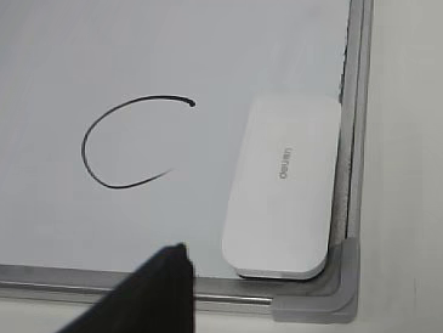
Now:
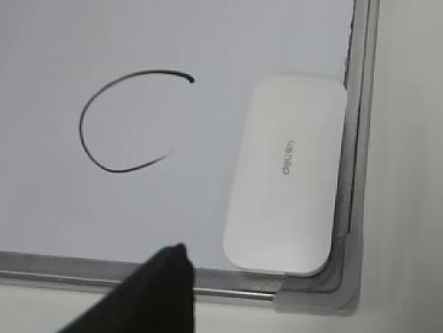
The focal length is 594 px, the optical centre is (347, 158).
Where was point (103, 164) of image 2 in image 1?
[105, 181]
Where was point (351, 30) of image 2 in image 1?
[344, 57]
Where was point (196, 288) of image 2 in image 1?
[195, 292]
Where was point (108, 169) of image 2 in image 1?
[109, 186]
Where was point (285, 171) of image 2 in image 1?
[283, 176]
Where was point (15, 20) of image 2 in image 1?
[24, 55]
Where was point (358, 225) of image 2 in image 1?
[356, 232]
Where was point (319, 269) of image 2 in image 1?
[317, 270]
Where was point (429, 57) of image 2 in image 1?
[420, 80]
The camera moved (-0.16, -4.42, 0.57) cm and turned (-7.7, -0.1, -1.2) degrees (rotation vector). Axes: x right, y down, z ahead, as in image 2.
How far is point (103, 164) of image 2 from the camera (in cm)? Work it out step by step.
Match in image 1: (105, 181)
Lens distortion: small
With the camera's turn undone = (105, 181) rotated by (7.7, 0.1, 1.2) degrees = (106, 96)
Parallax in y = 96 - 164 = -68 px
Pixels from centre = 96 - 158 = -62 px
Depth = (focal length * move down - pixels from centre * move ahead) / parallax = (594 * (-4.42) - (-62) * 0.57) / (-68) = (-2625.48 - (-35.34)) / (-68) = -2590.14 / (-68) = 38.1 cm
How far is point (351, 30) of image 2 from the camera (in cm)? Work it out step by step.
Match in image 1: (344, 57)
Lens distortion: small
With the camera's turn undone = (344, 57) rotated by (7.7, 0.1, 1.2) degrees = (348, -28)
Parallax in y = -28 - 30 = -58 px
Pixels from centre = -28 - 158 = -186 px
Depth = (focal length * move down - pixels from centre * move ahead) / parallax = (594 * (-4.42) - (-186) * 0.57) / (-58) = (-2625.48 - (-106.02)) / (-58) = -2519.46 / (-58) = 43.4 cm
